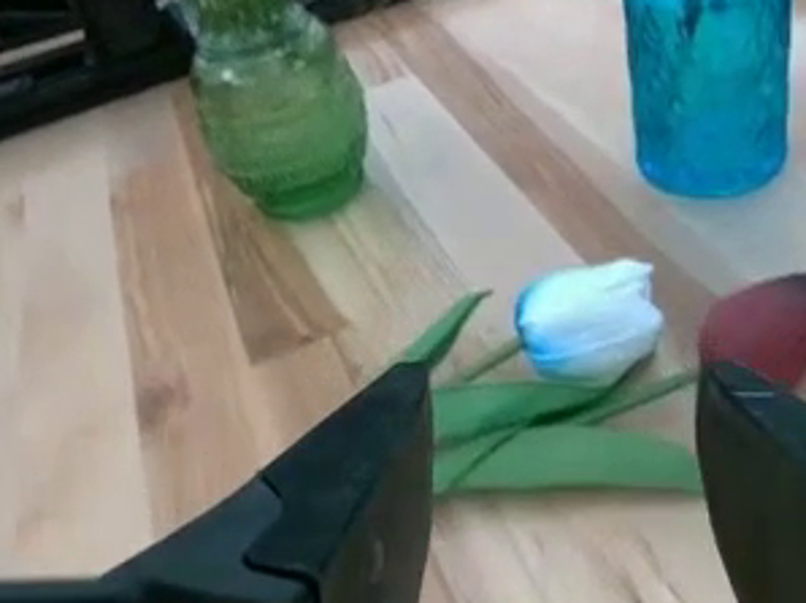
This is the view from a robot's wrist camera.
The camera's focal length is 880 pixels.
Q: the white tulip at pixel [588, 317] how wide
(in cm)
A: 4.4
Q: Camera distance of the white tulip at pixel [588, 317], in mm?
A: 269
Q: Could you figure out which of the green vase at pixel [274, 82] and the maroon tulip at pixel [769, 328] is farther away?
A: green vase
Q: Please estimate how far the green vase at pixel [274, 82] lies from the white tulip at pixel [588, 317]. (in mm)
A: 171
